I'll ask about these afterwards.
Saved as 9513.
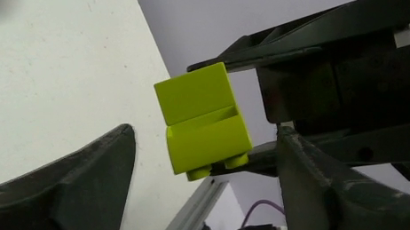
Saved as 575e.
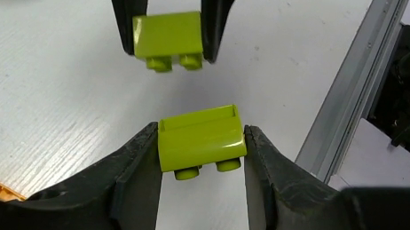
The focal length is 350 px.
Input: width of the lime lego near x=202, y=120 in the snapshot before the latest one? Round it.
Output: 0.03m
